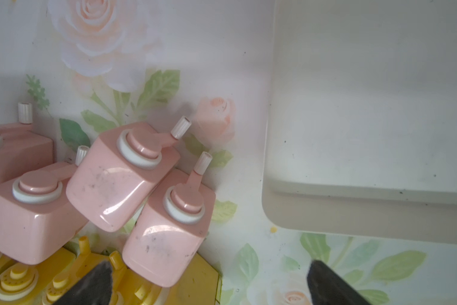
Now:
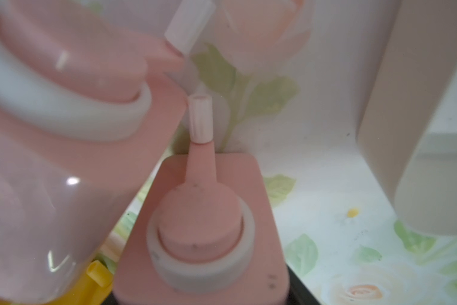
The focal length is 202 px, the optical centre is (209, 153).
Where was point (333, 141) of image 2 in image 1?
[253, 183]
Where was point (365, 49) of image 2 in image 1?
[258, 141]
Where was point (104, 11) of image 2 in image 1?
[147, 117]
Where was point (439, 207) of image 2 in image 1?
[297, 219]
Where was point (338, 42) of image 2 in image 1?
[246, 138]
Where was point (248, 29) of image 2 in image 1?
[208, 129]
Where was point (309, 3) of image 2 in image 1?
[232, 122]
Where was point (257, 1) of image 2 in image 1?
[211, 119]
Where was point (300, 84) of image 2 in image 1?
[232, 154]
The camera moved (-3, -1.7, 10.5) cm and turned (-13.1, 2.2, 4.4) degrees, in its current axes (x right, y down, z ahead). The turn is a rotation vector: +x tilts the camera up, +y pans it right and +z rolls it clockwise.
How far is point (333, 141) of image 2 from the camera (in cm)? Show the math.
Same point in image 1: (253, 183)
Lens distortion: small
With the camera's turn undone = (253, 183) rotated by (13.1, -2.2, -4.4) degrees = (245, 133)
Parallax in x = 245 - 333 = -88 px
Pixels from centre = 245 - 209 = 36 px
Depth = (focal length * move right - pixels from centre * move ahead) / parallax = (202 * (-3) - 36 * 10.5) / (-88) = (-606 - 378) / (-88) = -984 / (-88) = 11.2 cm
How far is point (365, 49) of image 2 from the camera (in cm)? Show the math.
Same point in image 1: (258, 141)
Lens distortion: small, but non-square pixels can throw off triangulation
Estimated depth ~ 8.8 cm
